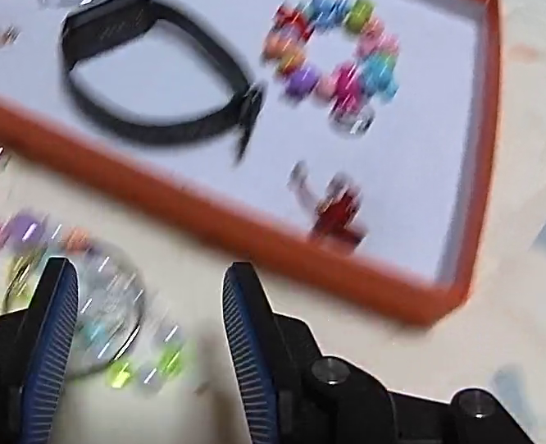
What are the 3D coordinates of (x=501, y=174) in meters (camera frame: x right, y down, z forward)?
(0.105, -0.017, 0.212)

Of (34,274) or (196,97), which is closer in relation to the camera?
(34,274)

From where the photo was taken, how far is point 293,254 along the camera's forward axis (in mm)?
164

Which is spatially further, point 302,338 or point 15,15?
point 15,15

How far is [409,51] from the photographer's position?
24.4 centimetres

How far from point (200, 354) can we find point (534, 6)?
0.290 m

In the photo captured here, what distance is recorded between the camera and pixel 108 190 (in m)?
0.185

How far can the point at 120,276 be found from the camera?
16.9cm

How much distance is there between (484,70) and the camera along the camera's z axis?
0.761 feet

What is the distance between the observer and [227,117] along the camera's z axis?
19.4 cm

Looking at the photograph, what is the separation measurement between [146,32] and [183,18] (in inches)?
0.97

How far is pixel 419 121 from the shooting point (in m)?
0.222

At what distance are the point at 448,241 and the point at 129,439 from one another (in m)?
0.136

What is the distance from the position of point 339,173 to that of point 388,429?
13.9cm

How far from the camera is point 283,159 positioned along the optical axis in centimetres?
20.2

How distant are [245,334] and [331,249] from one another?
0.059 metres

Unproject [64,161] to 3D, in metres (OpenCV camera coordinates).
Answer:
(-0.079, -0.022, 0.179)

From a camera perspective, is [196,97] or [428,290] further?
[196,97]

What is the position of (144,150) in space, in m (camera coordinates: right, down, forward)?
(-0.051, -0.029, 0.196)

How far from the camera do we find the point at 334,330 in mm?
172

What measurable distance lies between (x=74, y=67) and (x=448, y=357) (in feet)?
0.658

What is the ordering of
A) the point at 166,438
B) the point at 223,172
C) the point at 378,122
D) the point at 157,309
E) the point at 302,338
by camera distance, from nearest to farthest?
1. the point at 302,338
2. the point at 166,438
3. the point at 157,309
4. the point at 223,172
5. the point at 378,122

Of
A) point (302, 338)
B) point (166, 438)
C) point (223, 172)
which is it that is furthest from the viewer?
point (223, 172)
